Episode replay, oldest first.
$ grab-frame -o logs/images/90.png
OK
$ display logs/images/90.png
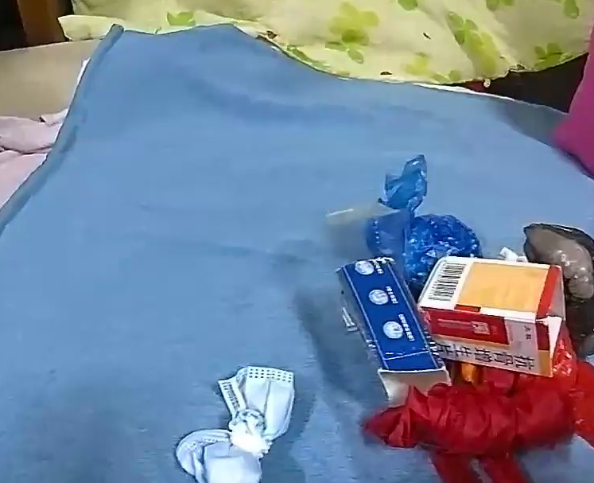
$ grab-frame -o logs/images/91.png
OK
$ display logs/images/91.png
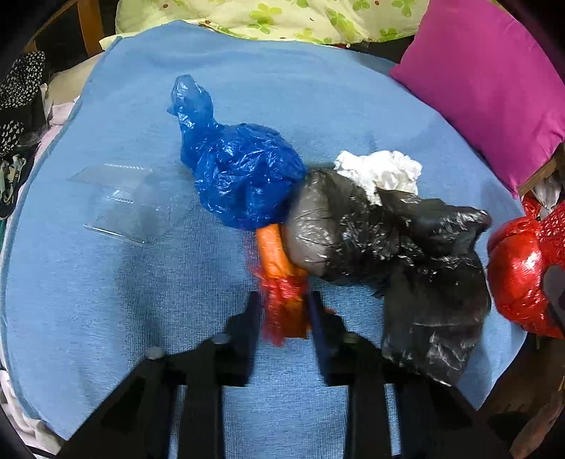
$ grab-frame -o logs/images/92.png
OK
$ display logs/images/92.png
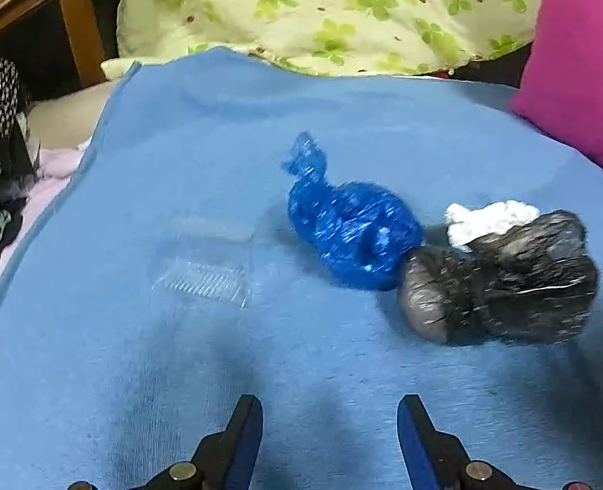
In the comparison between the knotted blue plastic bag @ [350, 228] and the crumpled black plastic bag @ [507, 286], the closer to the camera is the crumpled black plastic bag.
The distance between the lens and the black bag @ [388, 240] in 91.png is 8.4 cm.
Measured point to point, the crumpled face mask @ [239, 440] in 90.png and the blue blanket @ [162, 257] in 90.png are 19.4 cm apart.
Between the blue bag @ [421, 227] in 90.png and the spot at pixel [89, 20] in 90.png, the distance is 74.6 cm.
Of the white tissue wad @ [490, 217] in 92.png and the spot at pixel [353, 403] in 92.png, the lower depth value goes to the spot at pixel [353, 403] in 92.png.
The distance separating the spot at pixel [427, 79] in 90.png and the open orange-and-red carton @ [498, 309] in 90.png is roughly 76.3 cm.
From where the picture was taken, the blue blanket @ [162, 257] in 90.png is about 39.3 cm away.
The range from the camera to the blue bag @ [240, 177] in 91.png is 10.1 cm.
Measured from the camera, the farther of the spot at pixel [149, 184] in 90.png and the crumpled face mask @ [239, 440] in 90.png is the spot at pixel [149, 184] in 90.png.
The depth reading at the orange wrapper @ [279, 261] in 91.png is 12.0 cm.
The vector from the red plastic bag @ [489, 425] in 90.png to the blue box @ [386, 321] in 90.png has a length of 8.2 cm.
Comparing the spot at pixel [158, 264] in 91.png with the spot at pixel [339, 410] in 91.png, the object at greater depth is the spot at pixel [158, 264] in 91.png.
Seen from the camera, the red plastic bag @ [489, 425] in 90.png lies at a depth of 23.8 cm.
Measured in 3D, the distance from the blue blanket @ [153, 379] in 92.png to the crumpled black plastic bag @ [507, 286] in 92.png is 22.0 cm.
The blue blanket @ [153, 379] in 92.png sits 20.5 cm from the camera.
